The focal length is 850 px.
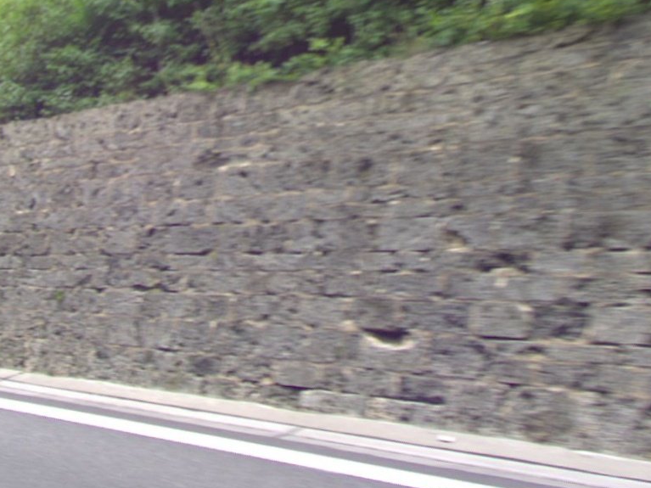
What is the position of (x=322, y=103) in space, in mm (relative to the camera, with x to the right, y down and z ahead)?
(-50, -1262, 7929)

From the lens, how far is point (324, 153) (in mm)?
7818

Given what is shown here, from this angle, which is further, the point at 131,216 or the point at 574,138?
the point at 131,216

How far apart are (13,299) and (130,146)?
7.72 ft

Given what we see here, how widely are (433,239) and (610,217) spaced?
1315mm

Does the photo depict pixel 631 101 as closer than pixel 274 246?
Yes

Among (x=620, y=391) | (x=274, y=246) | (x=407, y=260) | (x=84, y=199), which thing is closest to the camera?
(x=620, y=391)

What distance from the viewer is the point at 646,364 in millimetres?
5991

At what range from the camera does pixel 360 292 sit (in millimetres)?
7232

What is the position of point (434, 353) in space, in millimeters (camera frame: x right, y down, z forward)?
(807, 815, 6731)

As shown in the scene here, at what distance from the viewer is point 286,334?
7533mm

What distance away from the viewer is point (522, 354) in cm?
643

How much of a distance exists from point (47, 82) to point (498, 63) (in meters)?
6.50

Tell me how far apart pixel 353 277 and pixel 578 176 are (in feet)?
6.29

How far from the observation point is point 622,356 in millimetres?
6109

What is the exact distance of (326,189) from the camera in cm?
769

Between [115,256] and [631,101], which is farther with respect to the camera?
[115,256]

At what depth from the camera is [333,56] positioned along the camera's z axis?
27.1ft

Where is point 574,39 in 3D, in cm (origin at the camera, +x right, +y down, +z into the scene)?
(186, -152, 686)

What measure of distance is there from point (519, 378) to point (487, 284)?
29.2 inches

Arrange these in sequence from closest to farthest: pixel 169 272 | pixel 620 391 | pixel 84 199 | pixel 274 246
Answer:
pixel 620 391, pixel 274 246, pixel 169 272, pixel 84 199

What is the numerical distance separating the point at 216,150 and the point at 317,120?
121 centimetres

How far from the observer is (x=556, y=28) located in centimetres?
696
